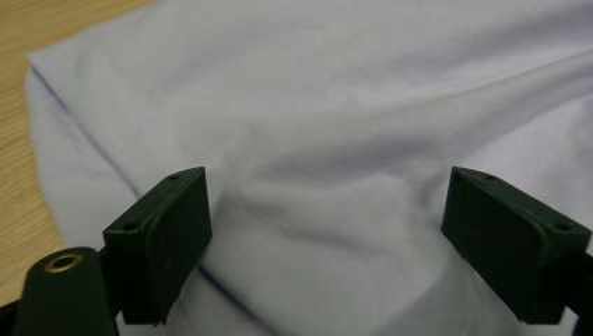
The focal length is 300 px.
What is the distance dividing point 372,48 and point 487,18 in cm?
7.0

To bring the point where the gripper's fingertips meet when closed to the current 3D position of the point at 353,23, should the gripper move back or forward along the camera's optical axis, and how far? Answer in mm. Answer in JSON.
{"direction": "forward", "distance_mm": 42}

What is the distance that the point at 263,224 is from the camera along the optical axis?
93 mm

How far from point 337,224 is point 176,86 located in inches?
3.72

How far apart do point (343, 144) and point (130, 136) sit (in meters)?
0.09

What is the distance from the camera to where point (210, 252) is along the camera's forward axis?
8.8 centimetres

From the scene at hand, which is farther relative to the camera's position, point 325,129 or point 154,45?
point 154,45

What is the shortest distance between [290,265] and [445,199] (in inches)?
2.14

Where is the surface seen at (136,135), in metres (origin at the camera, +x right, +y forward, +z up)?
(-0.064, 0.121, 0.013)

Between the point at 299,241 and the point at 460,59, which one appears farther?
the point at 460,59

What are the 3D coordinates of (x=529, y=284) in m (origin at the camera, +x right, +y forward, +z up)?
(0.049, 0.063, -0.024)

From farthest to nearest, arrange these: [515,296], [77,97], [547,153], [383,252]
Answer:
1. [77,97]
2. [547,153]
3. [383,252]
4. [515,296]

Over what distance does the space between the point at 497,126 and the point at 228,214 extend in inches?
4.09

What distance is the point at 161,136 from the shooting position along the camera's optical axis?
0.12 meters

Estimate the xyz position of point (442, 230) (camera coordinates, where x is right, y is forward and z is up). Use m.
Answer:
(0.045, 0.092, -0.019)

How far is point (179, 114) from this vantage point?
0.409 feet

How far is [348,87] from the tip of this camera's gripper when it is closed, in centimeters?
4.4

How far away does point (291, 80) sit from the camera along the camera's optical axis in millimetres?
126

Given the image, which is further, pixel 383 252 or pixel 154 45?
pixel 154 45

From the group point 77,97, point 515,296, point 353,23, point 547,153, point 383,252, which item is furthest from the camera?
point 353,23

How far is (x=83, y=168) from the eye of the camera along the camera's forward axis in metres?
0.11

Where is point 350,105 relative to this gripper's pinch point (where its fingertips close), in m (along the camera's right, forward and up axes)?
(0.011, 0.005, 0.032)

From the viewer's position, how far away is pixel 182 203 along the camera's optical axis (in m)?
0.07

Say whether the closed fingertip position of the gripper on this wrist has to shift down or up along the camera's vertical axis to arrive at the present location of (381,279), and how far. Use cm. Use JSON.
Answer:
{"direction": "down", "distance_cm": 2.4}

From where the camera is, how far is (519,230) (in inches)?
2.57

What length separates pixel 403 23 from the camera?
153 millimetres
